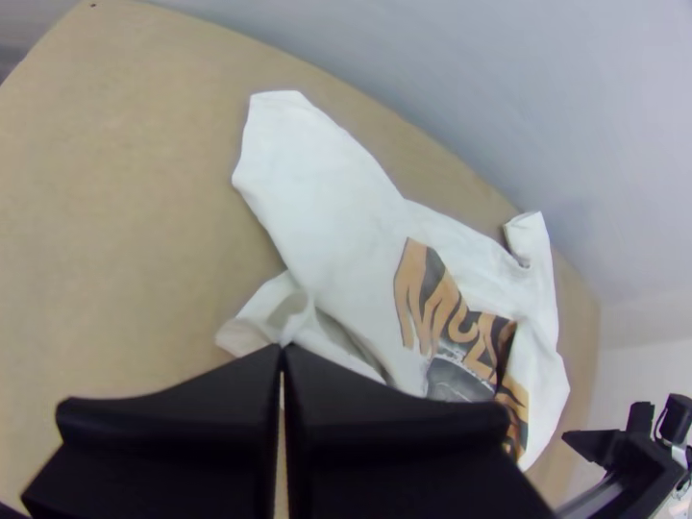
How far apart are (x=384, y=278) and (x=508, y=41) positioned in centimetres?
29.9

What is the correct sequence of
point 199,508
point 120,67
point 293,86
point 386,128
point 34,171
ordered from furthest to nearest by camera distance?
1. point 386,128
2. point 293,86
3. point 120,67
4. point 34,171
5. point 199,508

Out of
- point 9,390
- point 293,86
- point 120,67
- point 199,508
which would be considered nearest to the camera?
point 199,508

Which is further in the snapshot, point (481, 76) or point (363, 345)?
point (481, 76)

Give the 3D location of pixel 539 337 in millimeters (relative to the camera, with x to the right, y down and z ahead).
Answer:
(303, 114, 437)

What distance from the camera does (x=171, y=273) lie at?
0.227 meters

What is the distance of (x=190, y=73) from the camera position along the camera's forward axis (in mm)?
265

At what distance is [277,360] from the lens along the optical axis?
0.272 feet

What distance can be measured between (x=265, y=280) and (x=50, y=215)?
0.190 metres

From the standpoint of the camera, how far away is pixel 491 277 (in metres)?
0.405

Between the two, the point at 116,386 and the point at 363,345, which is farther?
the point at 363,345

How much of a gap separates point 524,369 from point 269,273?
0.360 m

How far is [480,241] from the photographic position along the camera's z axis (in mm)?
410

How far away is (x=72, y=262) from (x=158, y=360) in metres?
0.102

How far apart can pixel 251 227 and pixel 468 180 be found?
0.318 m

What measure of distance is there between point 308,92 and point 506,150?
0.299 metres

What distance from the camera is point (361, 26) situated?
0.302 meters

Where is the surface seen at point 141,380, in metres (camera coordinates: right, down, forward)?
(-0.147, 0.091, 0.200)

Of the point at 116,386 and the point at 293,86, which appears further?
the point at 293,86

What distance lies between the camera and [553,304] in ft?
1.532

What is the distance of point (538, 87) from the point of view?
32.2 centimetres

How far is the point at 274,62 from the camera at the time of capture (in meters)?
0.317

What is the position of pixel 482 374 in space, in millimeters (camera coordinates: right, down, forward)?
(161, 127, 340)
